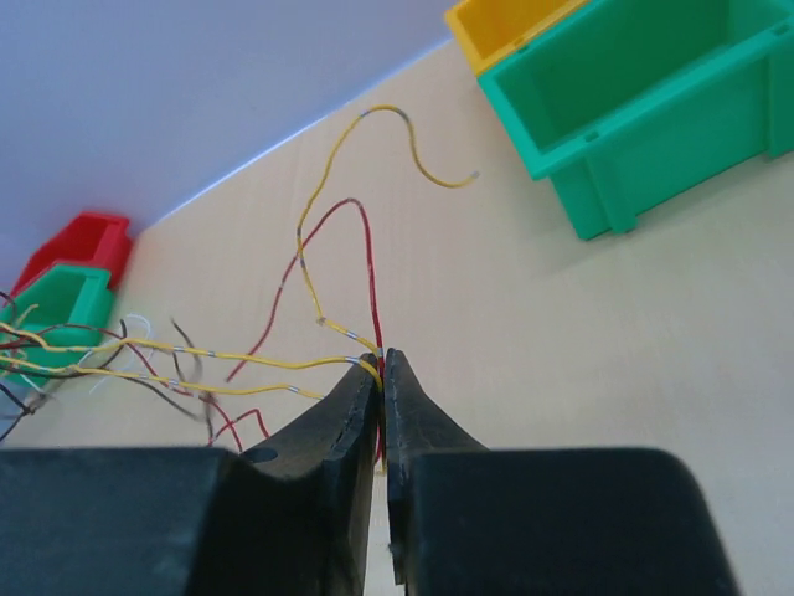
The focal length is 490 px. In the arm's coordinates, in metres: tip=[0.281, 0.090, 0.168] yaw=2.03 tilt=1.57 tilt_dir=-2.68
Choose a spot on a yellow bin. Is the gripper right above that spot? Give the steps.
Yellow bin: at (489, 27)
Going straight down, the gripper lands at: (554, 497)
Offset right in the image ≈ 0.045 m (measured parallel to the ground, though from here the point appears left of the landing spot)
Offset up in the image ≈ 0.364 m
Image right, in the arm's axes = (cos(yaw), sin(yaw)) = (cos(2.03), sin(2.03)) = (-0.443, 0.896)
Image up, in the arm's axes = (-sin(yaw), cos(yaw)) = (-0.896, -0.443)
Move = offset right × image right + offset up × image up = 0.045 × (-0.443, 0.896) + 0.364 × (-0.896, -0.443) = (-0.346, -0.121) m
Goal = tip + move = (0.281, 0.090) + (-0.346, -0.121) = (-0.065, -0.031) m
Length of the move = √((-0.346)² + (-0.121)²) = 0.367 m
Lined up (within 0.02 m)? 0.367 ≥ 0.02, so no
